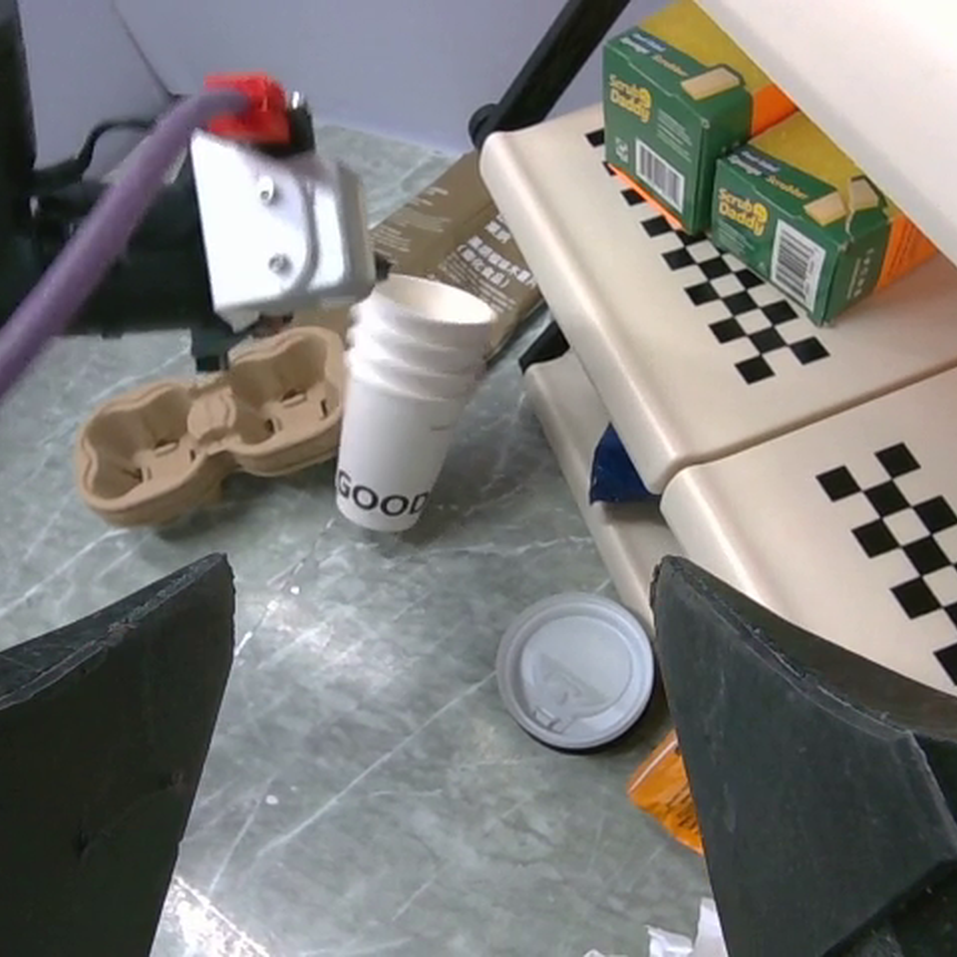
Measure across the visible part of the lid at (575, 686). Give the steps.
Actual span: about 9.3 cm
Edge pixels: (575, 595), (575, 750)
Span in the image = 750 - 595 = 155 px
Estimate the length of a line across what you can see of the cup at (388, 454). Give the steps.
Actual span: about 6.7 cm
Edge pixels: (341, 439), (440, 471)
Span in the image = sqrt((440 - 341)^2 + (471 - 439)^2) = 104 px
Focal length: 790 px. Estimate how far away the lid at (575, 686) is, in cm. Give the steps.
Depth = focal length * actual span / span in the image = 790 * 9.3 / 155 = 47.4 cm
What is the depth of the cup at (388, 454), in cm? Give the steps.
Depth = focal length * actual span / span in the image = 790 * 6.7 / 104 = 50.9 cm
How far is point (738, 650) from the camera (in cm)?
10.3
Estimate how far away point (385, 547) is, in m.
0.572
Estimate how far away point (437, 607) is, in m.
0.541
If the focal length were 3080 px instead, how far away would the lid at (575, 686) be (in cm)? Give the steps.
Depth = focal length * actual span / span in the image = 3080 * 9.3 / 155 = 184.8 cm
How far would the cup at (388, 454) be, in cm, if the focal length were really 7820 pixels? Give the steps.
Depth = focal length * actual span / span in the image = 7820 * 6.7 / 104 = 503.8 cm
